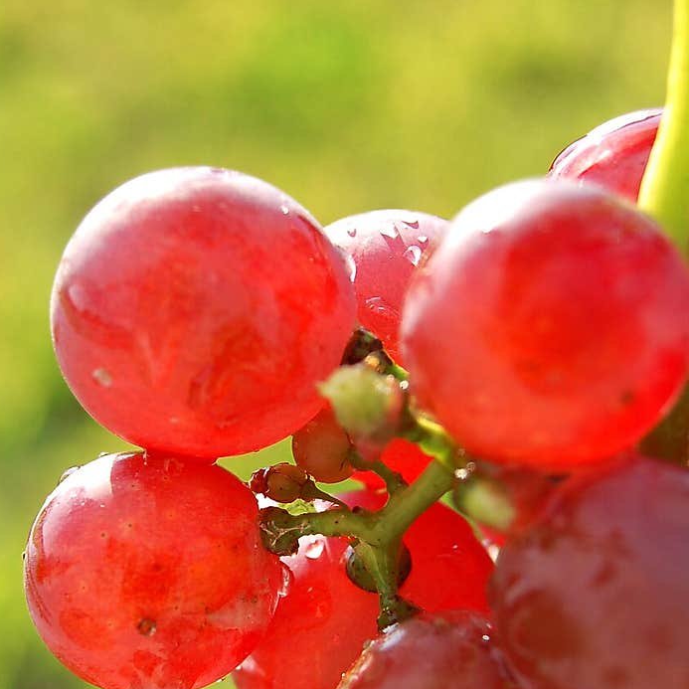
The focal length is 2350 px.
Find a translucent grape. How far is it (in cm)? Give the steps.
Pixel: (201, 313)
Endpoints: (51, 299), (353, 324)
Apparent span = √((353 - 51)² + (324 - 299)²) = 303 px
Real span ≈ 1.9 cm
Distance from the camera = focal length · real span / apparent span = 2350 · 1.9 / 303 = 14.7 cm
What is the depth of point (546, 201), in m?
0.134
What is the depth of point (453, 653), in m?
0.145
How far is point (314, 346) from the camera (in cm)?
15.1
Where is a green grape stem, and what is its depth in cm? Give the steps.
Pixel: (367, 532)
Endpoints: (269, 549), (448, 489)
Apparent span = √((448 - 269)² + (549 - 489)²) = 189 px
Real span ≈ 1.2 cm
Distance from the camera = focal length · real span / apparent span = 2350 · 1.2 / 189 = 14.9 cm
